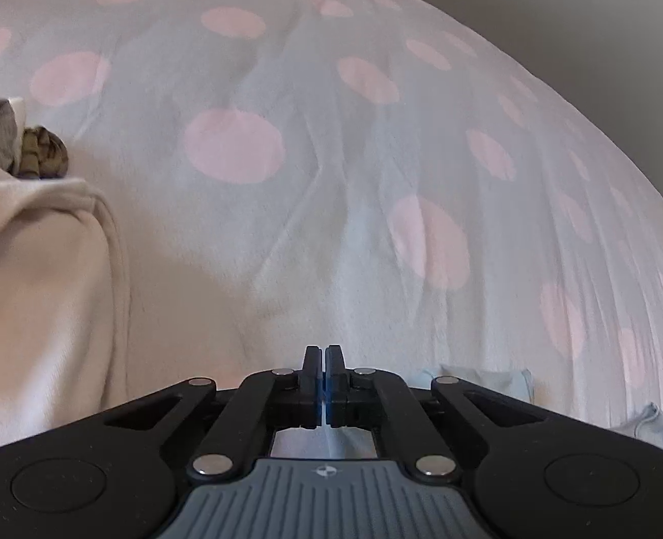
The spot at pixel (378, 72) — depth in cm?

~36.3 cm

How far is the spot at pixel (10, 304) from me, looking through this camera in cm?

~10.9 cm

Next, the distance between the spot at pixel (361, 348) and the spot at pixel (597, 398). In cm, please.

~24.2 cm

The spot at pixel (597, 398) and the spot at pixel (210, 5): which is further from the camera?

the spot at pixel (210, 5)

